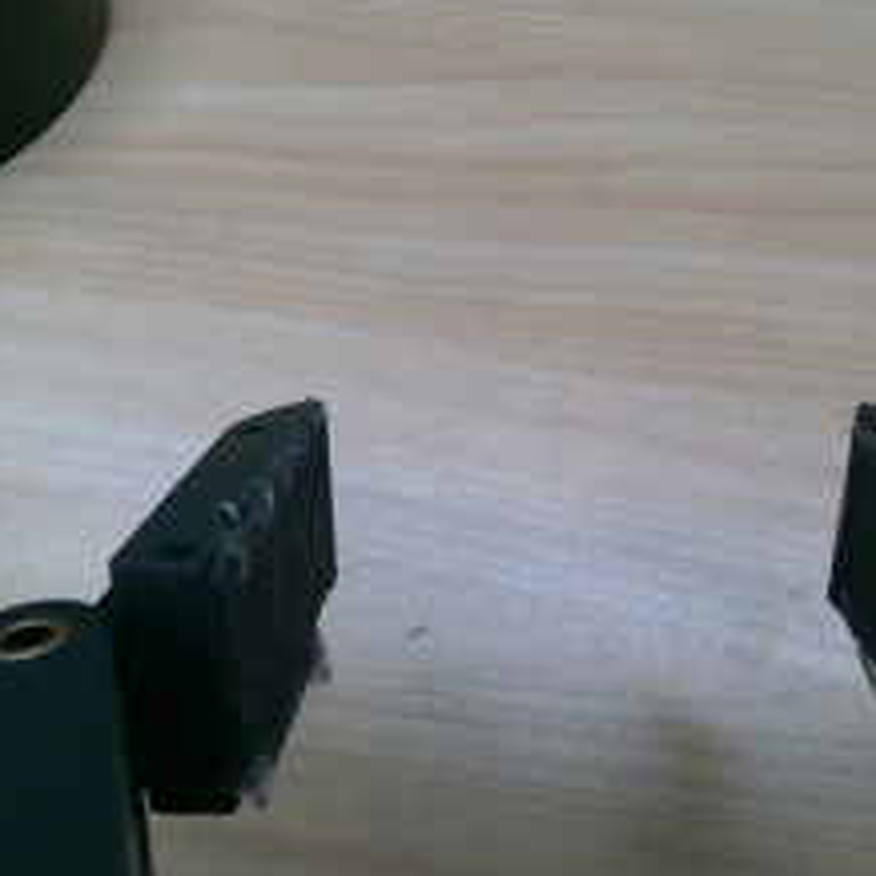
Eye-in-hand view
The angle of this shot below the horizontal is 57 deg.
